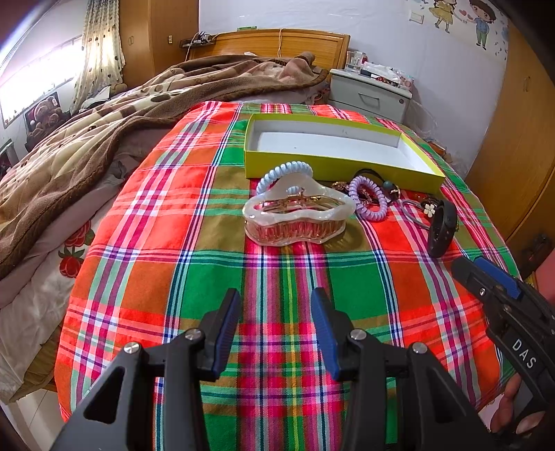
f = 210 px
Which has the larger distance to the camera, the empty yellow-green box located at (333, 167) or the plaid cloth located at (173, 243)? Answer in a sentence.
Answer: As for the empty yellow-green box located at (333, 167) and the plaid cloth located at (173, 243), the farther away is the empty yellow-green box.
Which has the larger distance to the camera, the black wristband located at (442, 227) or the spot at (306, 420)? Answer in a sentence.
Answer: As for the black wristband located at (442, 227) and the spot at (306, 420), the farther away is the black wristband located at (442, 227).
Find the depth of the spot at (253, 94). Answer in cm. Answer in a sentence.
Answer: From the lens, the spot at (253, 94) is about 57.6 centimetres away.
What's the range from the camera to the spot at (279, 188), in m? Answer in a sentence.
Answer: In camera coordinates, the spot at (279, 188) has a depth of 0.174 metres.
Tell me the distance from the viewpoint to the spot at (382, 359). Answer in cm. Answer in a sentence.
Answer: In this image, the depth of the spot at (382, 359) is roughly 6.0 centimetres.
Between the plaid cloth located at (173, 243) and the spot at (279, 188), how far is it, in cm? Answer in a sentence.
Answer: As the crow flies, the spot at (279, 188) to the plaid cloth located at (173, 243) is 10.1 centimetres.
